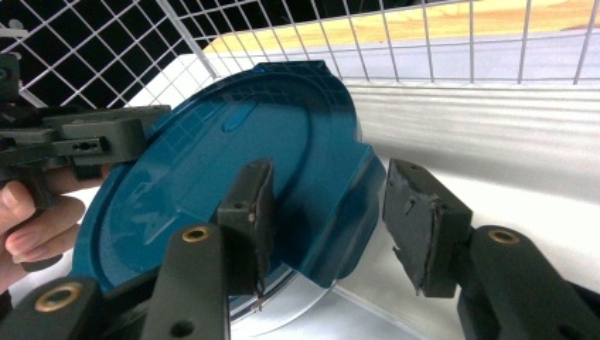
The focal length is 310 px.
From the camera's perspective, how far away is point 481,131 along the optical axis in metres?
0.174

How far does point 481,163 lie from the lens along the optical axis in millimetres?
161

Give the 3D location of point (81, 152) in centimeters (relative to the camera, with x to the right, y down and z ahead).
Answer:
(-12.3, -1.0, 17.2)

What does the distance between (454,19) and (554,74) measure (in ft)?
0.417

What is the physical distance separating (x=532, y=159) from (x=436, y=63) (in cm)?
11.5

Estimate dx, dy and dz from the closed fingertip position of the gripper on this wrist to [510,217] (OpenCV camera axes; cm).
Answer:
(8.7, 1.5, 2.7)

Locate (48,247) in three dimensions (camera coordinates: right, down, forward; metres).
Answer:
(-0.155, 0.048, 0.189)

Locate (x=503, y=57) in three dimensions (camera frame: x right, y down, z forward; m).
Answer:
(0.143, -0.079, 0.215)

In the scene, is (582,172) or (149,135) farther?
(149,135)

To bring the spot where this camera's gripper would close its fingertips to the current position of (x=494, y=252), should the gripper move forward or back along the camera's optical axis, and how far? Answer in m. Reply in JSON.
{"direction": "back", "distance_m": 0.052}

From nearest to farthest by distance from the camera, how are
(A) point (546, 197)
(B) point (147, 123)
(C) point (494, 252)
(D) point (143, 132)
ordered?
(C) point (494, 252) < (A) point (546, 197) < (D) point (143, 132) < (B) point (147, 123)

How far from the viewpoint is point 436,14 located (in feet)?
0.984

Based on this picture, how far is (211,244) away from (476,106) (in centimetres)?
18.4

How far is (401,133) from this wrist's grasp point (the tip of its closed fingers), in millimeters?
107

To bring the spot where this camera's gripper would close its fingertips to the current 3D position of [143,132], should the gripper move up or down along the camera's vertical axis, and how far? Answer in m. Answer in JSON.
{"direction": "up", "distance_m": 0.029}

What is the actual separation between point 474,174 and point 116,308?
0.163 metres

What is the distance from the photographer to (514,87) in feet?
0.607

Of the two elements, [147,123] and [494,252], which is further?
[147,123]

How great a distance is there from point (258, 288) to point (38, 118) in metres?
0.224

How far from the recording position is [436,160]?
0.572 ft

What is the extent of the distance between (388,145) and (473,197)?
0.061 meters

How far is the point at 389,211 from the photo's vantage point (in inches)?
3.88

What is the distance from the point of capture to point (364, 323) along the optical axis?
149 mm

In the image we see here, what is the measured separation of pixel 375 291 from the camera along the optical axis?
0.145m

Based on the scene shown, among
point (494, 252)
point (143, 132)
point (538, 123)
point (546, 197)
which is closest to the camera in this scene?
point (494, 252)

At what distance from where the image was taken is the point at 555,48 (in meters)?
0.201

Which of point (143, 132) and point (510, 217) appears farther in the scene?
point (143, 132)
